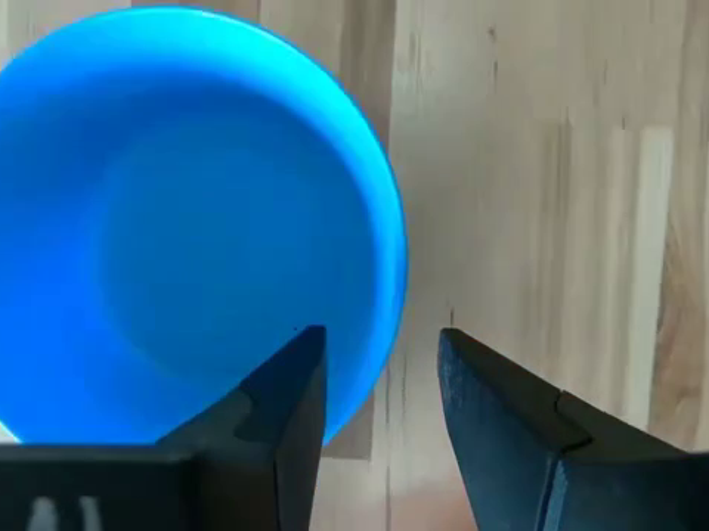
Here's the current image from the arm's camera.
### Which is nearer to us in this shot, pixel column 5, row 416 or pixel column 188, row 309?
Pixel column 5, row 416 is closer.

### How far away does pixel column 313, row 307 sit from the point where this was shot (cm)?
Roughly 16.0 centimeters from the viewpoint.

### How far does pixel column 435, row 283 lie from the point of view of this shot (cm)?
Somewhere near 16.1 centimeters.

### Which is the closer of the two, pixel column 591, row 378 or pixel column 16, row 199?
Pixel column 16, row 199 is the nearer one.

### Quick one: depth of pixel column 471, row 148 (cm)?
About 15.9 centimeters.

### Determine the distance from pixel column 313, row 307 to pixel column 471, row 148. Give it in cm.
The distance is about 7.5 centimeters.

